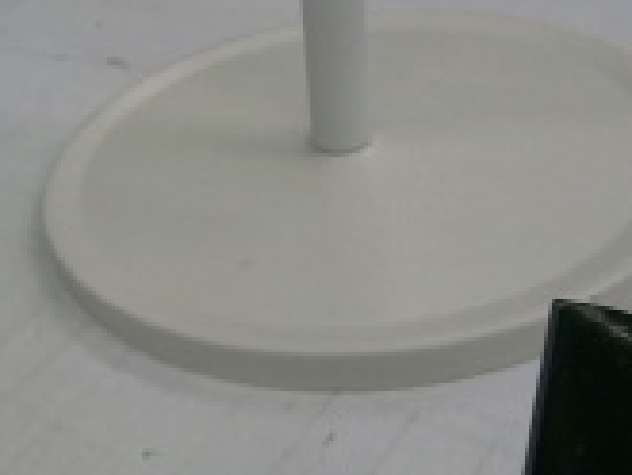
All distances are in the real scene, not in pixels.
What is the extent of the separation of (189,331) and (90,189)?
8.6 cm

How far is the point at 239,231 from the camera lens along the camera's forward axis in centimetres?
25.5

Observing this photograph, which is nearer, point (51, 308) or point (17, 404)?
point (17, 404)

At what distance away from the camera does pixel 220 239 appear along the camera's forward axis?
25.2cm

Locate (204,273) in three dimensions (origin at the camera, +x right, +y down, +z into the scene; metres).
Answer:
(-0.032, 0.010, 0.239)

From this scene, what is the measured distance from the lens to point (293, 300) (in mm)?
227

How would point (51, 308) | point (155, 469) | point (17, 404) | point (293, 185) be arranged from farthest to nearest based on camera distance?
point (293, 185) → point (51, 308) → point (17, 404) → point (155, 469)

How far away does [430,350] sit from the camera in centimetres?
21.1

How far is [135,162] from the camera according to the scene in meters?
0.294

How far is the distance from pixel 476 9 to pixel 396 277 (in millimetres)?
203

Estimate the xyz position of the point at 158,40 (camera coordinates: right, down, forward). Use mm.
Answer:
(-78, -97, 415)

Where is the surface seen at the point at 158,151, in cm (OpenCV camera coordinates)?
(-5.7, -3.1, 29.9)

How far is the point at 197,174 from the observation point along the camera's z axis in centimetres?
28.4

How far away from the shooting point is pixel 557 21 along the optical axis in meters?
0.377

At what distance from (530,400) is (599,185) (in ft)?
0.252

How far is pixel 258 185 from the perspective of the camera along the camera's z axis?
0.275 meters

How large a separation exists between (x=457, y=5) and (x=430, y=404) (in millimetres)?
242

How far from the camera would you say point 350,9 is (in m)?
0.261

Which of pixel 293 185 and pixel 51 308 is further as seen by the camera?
pixel 293 185

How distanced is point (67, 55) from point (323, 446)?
0.284 metres

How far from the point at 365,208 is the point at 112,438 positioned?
0.104 metres

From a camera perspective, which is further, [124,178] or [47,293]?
[124,178]

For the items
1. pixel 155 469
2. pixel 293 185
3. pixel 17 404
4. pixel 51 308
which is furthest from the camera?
pixel 293 185
